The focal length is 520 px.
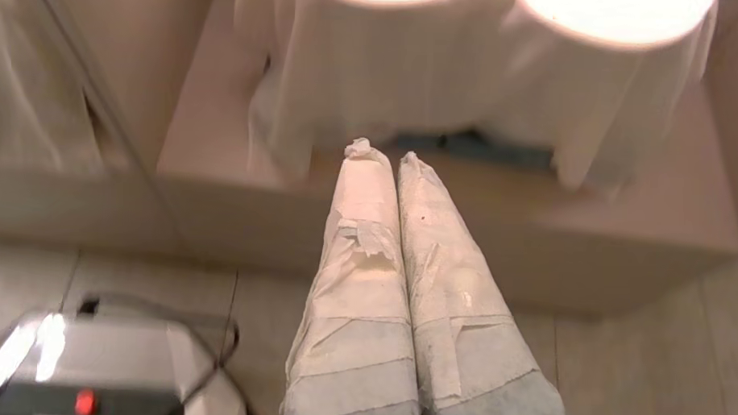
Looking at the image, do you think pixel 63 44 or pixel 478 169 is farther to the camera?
pixel 478 169

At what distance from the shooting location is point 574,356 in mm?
1074

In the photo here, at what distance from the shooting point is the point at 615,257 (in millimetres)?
804

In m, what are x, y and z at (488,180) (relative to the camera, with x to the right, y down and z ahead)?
(0.169, -0.038, 0.750)

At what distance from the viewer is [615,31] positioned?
544mm

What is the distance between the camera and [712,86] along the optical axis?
853 mm

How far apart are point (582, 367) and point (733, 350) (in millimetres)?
341

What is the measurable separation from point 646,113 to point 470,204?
0.787 ft

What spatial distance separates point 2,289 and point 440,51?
0.974 meters

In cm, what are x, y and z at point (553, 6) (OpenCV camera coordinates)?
(19.1, -20.8, 54.7)

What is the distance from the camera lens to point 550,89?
1.979 feet

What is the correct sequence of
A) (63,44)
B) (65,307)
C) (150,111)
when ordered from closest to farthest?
(63,44), (150,111), (65,307)

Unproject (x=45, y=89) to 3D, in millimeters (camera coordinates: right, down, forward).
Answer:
(-410, -150, 641)

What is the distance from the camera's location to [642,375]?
1074mm

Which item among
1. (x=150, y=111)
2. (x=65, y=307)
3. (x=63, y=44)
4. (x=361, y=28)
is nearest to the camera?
(x=63, y=44)

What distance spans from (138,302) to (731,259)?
3.355ft

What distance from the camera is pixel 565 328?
1.096m

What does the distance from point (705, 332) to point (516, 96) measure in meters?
0.839

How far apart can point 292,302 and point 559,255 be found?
52.1 centimetres

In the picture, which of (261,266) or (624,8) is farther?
(261,266)

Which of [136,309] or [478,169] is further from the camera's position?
[136,309]

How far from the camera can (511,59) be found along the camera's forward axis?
1.905 feet

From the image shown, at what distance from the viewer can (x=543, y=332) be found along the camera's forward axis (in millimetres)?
1086
